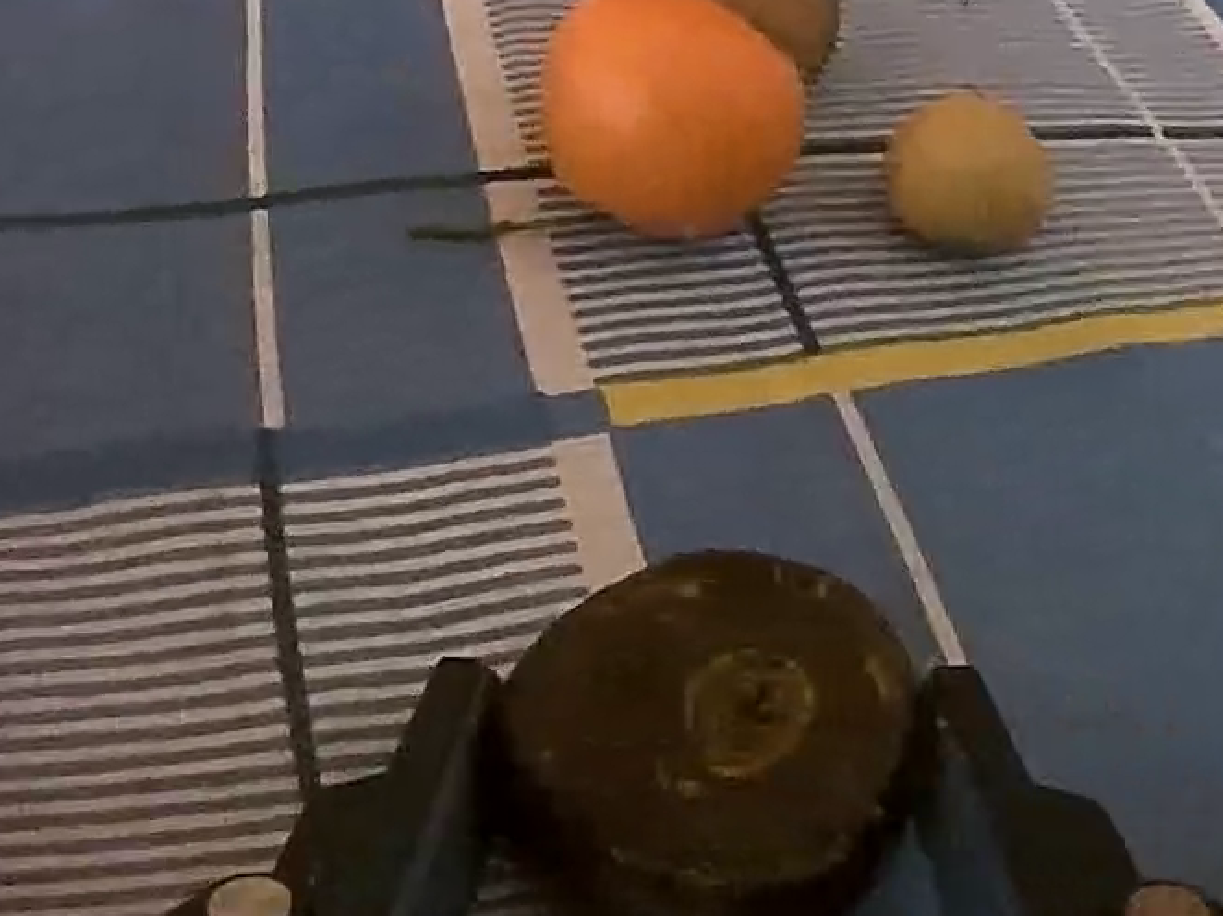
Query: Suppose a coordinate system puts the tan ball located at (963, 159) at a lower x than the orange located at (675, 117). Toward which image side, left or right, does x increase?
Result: left
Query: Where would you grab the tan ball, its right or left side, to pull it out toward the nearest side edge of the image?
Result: right
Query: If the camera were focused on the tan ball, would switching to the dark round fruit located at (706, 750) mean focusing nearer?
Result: yes
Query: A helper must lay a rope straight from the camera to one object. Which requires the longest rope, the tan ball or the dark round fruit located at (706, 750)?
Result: the tan ball
